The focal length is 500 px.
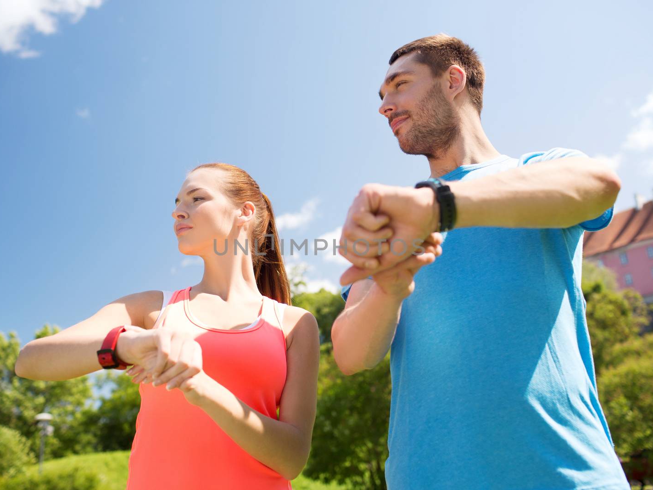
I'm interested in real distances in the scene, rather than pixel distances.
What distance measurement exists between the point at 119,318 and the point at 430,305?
1.28m

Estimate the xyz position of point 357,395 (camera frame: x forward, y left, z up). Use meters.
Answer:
(14.50, -0.89, -4.35)

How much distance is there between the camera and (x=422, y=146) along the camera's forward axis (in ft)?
7.80

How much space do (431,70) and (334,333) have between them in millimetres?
1388

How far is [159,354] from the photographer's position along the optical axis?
1.52m

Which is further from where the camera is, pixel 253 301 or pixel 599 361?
pixel 599 361

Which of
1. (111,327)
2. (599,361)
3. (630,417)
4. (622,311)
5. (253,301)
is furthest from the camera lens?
(622,311)

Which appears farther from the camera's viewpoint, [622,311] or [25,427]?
[25,427]

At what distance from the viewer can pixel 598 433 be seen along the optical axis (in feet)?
5.37

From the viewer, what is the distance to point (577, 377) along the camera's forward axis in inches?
67.3

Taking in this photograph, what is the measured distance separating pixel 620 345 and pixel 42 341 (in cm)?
2483

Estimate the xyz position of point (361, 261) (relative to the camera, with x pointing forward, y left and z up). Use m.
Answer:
(1.40, -0.10, -0.05)

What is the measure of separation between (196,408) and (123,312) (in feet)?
1.73

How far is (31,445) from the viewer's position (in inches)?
1445

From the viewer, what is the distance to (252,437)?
5.93ft

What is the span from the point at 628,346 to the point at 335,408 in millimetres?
14063

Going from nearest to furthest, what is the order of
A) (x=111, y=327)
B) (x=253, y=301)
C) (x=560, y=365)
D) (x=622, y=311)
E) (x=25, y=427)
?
(x=560, y=365)
(x=111, y=327)
(x=253, y=301)
(x=622, y=311)
(x=25, y=427)

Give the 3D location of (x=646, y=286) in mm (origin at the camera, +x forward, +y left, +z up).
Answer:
(51189, -32345, -4173)

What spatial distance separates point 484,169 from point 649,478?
53.3 ft

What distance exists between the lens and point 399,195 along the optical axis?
134cm

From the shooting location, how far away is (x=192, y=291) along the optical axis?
2430mm

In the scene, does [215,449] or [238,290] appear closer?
[215,449]

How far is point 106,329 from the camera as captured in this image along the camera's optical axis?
6.54 feet
